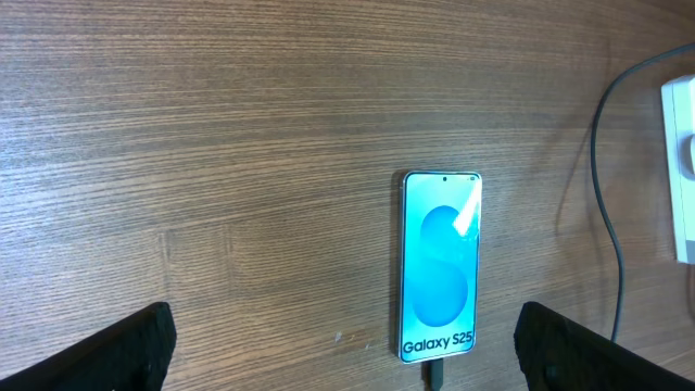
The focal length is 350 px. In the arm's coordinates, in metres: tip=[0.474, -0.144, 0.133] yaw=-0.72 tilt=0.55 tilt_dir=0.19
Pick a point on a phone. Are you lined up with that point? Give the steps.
Phone: at (442, 194)
Spot straight below the gripper: (268, 241)
Gap right in the image ≈ 0.128 m
Gap up in the image ≈ 0.031 m
Image right, in the arm's axes = (cos(yaw), sin(yaw)) = (cos(-0.72), sin(-0.72)) = (0.752, -0.659)
Image up, in the arm's axes = (-sin(yaw), cos(yaw)) = (0.659, 0.752)
Move = gap right · image right + gap up · image up = 0.128 · (0.752, -0.659) + 0.031 · (0.659, 0.752) = (0.117, -0.061) m
Goal = tip + move = (0.474, -0.144) + (0.117, -0.061) = (0.591, -0.205) m
Distance to move = √(0.117² + (-0.061)²) = 0.132 m
Lined up (within 0.02 m)? 0.132 ≥ 0.02, so no
